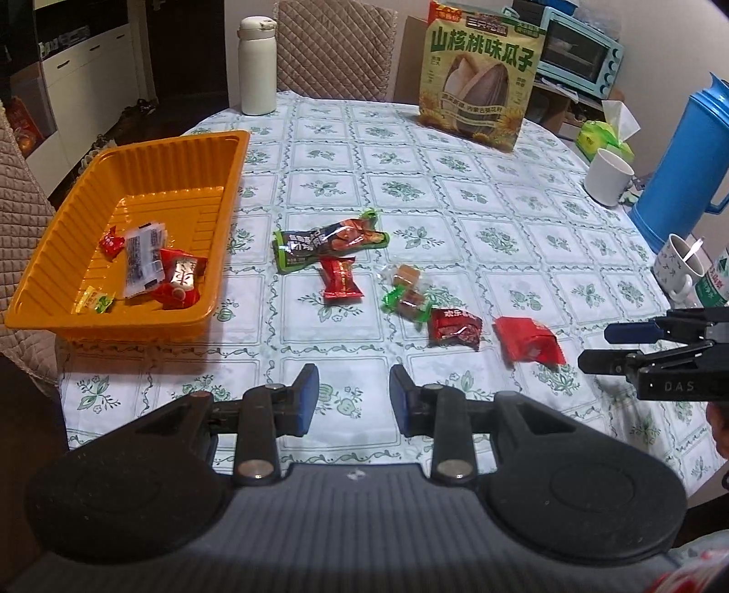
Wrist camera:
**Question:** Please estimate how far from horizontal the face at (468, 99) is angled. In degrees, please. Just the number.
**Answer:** 86

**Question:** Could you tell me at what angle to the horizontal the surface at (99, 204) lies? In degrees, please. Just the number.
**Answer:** 76

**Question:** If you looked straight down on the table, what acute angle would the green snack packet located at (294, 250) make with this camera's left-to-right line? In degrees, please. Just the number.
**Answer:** 27

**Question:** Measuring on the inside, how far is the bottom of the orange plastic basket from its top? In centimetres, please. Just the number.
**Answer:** 6.4

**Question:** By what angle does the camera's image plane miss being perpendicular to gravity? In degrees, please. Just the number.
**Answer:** 38

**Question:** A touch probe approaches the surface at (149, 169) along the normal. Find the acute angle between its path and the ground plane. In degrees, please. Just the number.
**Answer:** 14

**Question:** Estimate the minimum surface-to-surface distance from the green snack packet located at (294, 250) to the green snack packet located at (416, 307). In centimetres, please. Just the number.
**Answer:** 5.8

